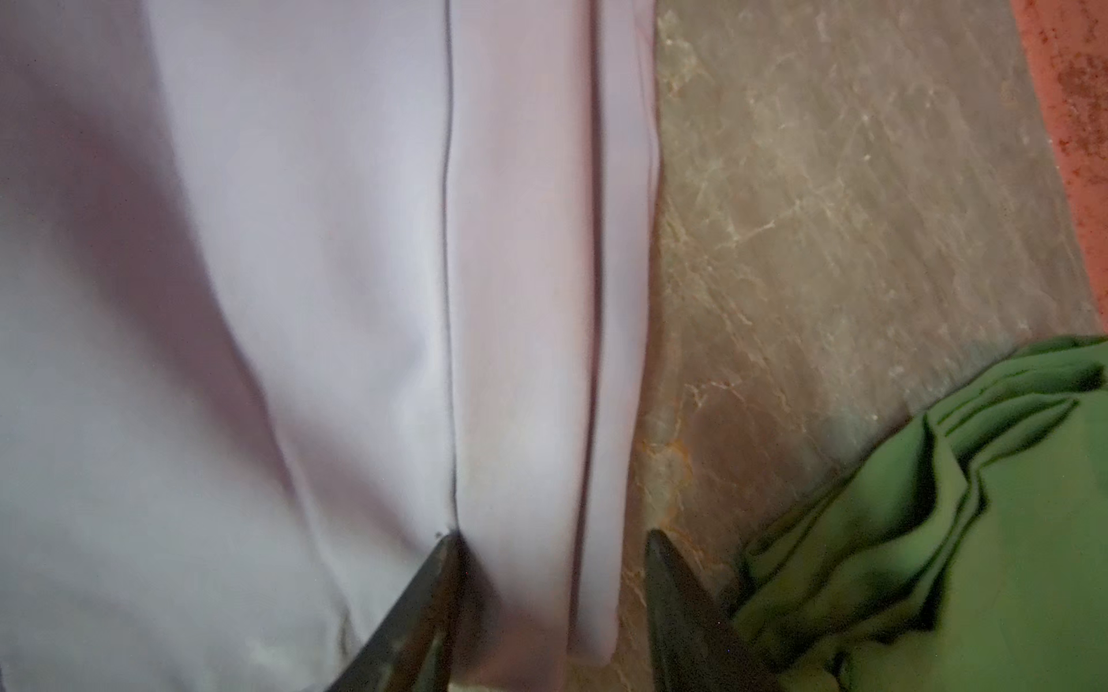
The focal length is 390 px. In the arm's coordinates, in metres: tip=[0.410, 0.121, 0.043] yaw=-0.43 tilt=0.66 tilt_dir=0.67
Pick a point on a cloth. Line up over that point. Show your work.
Cloth: pixel (932, 580)
Going straight down, the gripper lands at: (517, 520)
Error right in the image ≈ 0.134 m
Error up in the image ≈ -0.019 m
Image right, in the arm's axes = (cos(yaw), sin(yaw)) = (cos(-0.43), sin(-0.43)) = (0.909, -0.417)
Image up, in the arm's axes = (-sin(yaw), cos(yaw)) = (0.417, 0.909)
Move = error right × image right + error up × image up = 0.134 × (0.909, -0.417) + (-0.019) × (0.417, 0.909) = (0.114, -0.073) m
Goal = tip + move = (0.410, 0.121) + (0.114, -0.073) = (0.524, 0.048) m
Length of the move = √(0.114² + (-0.073)²) = 0.135 m
Lined up to begin with (within 0.02 m)? 0.135 ≥ 0.02, so no
